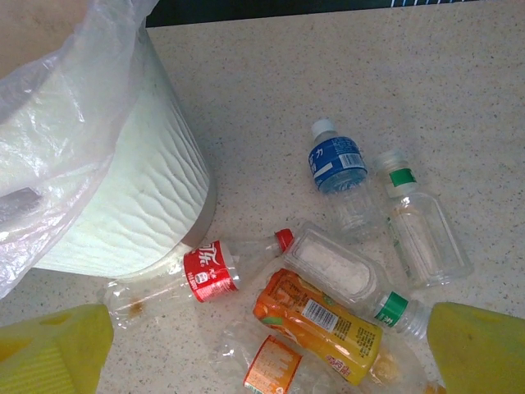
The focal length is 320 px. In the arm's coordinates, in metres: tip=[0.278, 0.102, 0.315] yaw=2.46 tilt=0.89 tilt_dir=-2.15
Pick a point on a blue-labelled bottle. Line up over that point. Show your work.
Blue-labelled bottle: at (338, 164)
Where the gripper would land: (302, 337)
Gap right in the picture: about 0.052 m
Gap up in the picture: about 0.184 m
Picture right, in the arm's axes = (cos(yaw), sin(yaw)) = (cos(2.46), sin(2.46)) = (-0.777, 0.630)
Picture up, in the arm's axes = (-sin(yaw), cos(yaw)) = (-0.630, -0.777)
Move = gap right * picture right + gap up * picture up = 0.052 * (-0.777, 0.630) + 0.184 * (-0.630, -0.777) = (-0.156, -0.110) m
New position = tip + move = (0.278, 0.102) + (-0.156, -0.110) = (0.122, -0.008) m
Length of the move = sqrt((-0.156)^2 + (-0.110)^2) = 0.191 m
Lined up before the move (within 0.02 m)? 0.191 >= 0.02, so no
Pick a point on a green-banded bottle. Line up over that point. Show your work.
Green-banded bottle: at (414, 222)
Where the gripper would land: (302, 337)
Gap right in the picture: about 0.127 m
Gap up in the picture: about 0.112 m
Picture right, in the arm's axes = (cos(yaw), sin(yaw)) = (cos(2.46), sin(2.46)) = (-0.777, 0.630)
Picture up, in the arm's axes = (-sin(yaw), cos(yaw)) = (-0.630, -0.777)
Move = gap right * picture right + gap up * picture up = 0.127 * (-0.777, 0.630) + 0.112 * (-0.630, -0.777) = (-0.169, -0.007) m
New position = tip + move = (0.278, 0.102) + (-0.169, -0.007) = (0.109, 0.095) m
Length of the move = sqrt((-0.169)^2 + (-0.007)^2) = 0.169 m
Lined up before the move (within 0.02 m)? 0.169 >= 0.02, so no
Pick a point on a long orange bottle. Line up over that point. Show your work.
Long orange bottle: at (320, 320)
Where the gripper would land: (302, 337)
Gap right in the picture: about 0.018 m
Gap up in the picture: about 0.014 m
Picture right, in the arm's axes = (cos(yaw), sin(yaw)) = (cos(2.46), sin(2.46)) = (-0.777, 0.630)
Picture up, in the arm's axes = (-sin(yaw), cos(yaw)) = (-0.630, -0.777)
Move = gap right * picture right + gap up * picture up = 0.018 * (-0.777, 0.630) + 0.014 * (-0.630, -0.777) = (-0.023, 0.000) m
New position = tip + move = (0.278, 0.102) + (-0.023, 0.000) = (0.255, 0.102) m
Length of the move = sqrt((-0.023)^2 + 0.000^2) = 0.023 m
Lined up before the move (within 0.02 m)? 0.023 >= 0.02, so no
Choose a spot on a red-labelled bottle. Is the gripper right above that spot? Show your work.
Red-labelled bottle: at (212, 271)
Where the gripper would land: (302, 337)
Gap right in the picture: about -0.095 m
Gap up in the picture: about 0.067 m
Picture right, in the arm's axes = (cos(yaw), sin(yaw)) = (cos(2.46), sin(2.46)) = (-0.777, 0.630)
Picture up, in the arm's axes = (-sin(yaw), cos(yaw)) = (-0.630, -0.777)
Move = gap right * picture right + gap up * picture up = -0.095 * (-0.777, 0.630) + 0.067 * (-0.630, -0.777) = (0.032, -0.112) m
New position = tip + move = (0.278, 0.102) + (0.032, -0.112) = (0.310, -0.010) m
Length of the move = sqrt(0.032^2 + (-0.112)^2) = 0.116 m
Lined up (within 0.02 m)? 0.116 >= 0.02, so no
